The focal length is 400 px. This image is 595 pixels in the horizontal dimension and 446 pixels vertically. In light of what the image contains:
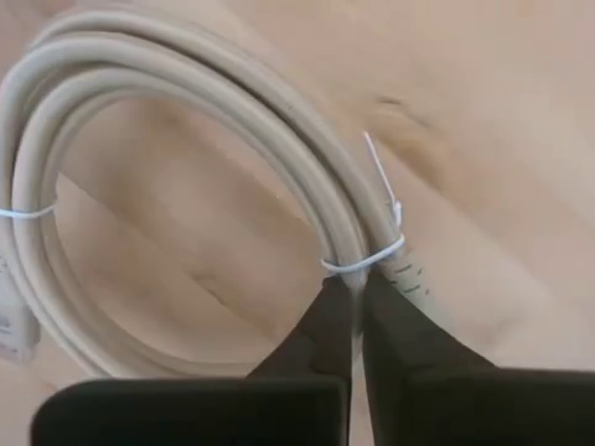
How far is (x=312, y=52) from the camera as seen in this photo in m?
0.144

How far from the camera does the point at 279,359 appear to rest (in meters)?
0.063

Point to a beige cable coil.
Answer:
[229, 105]

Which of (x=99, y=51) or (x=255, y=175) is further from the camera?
(x=255, y=175)

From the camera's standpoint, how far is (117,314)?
179 millimetres

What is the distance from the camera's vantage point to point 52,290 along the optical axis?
13.6 cm

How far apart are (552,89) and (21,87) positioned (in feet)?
0.540

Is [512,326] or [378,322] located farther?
[512,326]

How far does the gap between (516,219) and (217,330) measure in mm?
128

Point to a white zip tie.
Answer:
(386, 253)

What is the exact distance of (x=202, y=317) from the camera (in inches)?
6.84

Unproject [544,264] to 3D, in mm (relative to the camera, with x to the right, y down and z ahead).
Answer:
(93, 16, 147)

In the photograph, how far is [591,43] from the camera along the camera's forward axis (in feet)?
0.422

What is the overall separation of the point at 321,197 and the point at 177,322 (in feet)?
0.350

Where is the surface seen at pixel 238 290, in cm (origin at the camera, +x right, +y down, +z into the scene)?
(-2.4, 2.8, 16.8)

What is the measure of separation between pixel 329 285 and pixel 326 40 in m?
0.092

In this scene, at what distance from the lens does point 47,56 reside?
0.349 feet

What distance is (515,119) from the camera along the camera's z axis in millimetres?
138

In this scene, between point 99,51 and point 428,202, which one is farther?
point 428,202
